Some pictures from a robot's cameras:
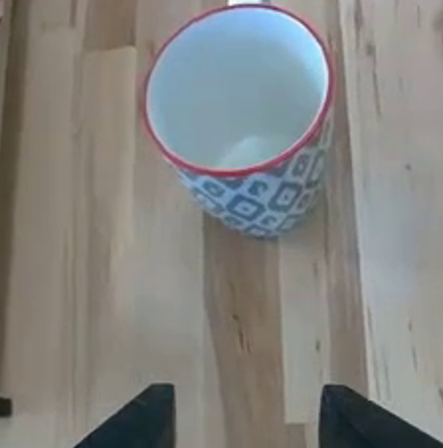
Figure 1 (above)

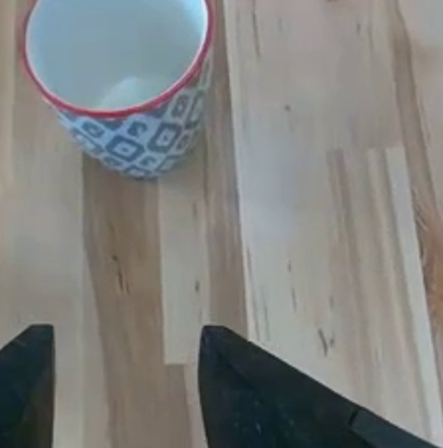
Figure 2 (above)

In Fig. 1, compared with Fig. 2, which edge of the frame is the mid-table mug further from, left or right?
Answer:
Left
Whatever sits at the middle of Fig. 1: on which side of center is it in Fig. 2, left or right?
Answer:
Left
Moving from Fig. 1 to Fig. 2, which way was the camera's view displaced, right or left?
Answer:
Right
